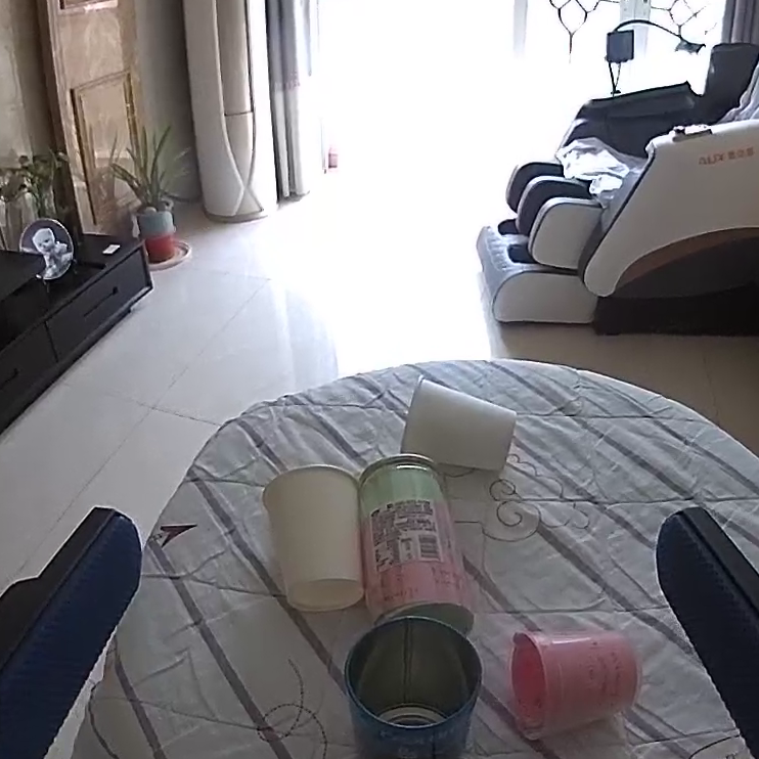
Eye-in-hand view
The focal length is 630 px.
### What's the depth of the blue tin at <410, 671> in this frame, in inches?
It's about 12.9 in away.

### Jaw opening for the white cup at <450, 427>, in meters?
About 0.059 m, judging by the image.

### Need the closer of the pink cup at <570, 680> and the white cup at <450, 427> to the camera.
The pink cup is nearer.

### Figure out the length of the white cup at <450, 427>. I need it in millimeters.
That's around 87 mm.

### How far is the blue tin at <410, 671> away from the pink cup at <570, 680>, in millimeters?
That's roughly 92 mm.

